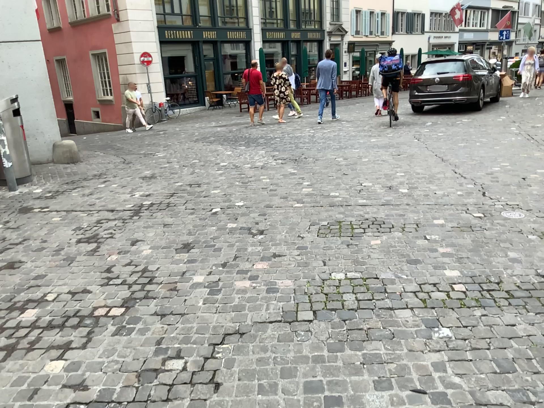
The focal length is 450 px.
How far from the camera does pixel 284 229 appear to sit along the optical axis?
4.08m

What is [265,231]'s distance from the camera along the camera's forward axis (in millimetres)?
4066

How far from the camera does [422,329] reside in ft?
8.07

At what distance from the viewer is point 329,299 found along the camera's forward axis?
2846mm

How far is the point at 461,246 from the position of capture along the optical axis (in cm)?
345

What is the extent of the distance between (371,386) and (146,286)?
5.83 ft

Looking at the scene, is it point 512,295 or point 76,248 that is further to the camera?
point 76,248

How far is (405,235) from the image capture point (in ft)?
12.3

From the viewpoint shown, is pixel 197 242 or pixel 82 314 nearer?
pixel 82 314

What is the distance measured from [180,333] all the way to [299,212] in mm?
2166

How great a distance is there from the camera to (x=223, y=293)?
3029 mm

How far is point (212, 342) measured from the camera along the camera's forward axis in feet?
8.23

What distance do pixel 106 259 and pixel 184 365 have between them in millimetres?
1710

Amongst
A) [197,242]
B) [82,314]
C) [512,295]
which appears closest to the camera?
[512,295]

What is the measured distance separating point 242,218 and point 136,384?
238 centimetres

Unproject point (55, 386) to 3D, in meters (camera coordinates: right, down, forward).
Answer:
(-1.07, 0.92, 2.27)

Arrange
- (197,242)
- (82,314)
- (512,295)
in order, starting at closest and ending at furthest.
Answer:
(512,295) → (82,314) → (197,242)

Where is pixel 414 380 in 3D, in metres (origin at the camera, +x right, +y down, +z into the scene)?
(0.68, 0.81, 2.08)

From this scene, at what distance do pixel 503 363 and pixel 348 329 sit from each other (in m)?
0.77

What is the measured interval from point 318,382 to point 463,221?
2479mm

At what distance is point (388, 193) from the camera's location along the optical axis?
16.2 ft

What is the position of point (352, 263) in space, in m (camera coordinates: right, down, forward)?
(0.63, 0.44, 3.32)
